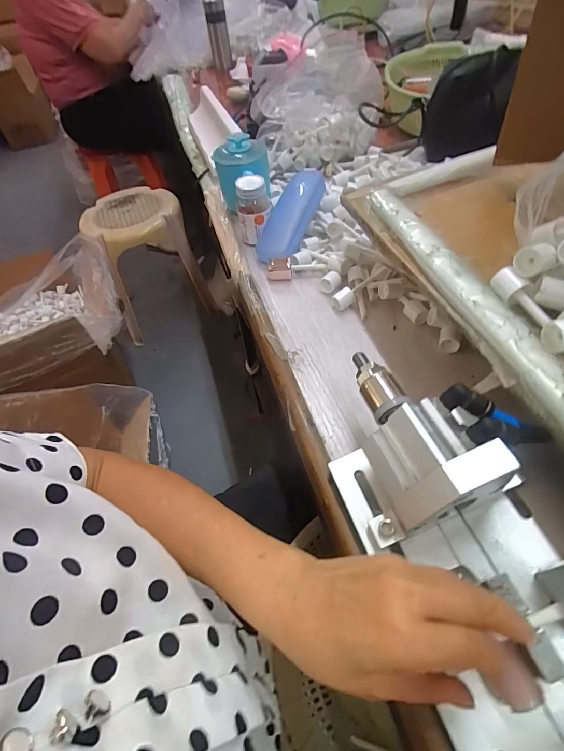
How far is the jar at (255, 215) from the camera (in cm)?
51.0
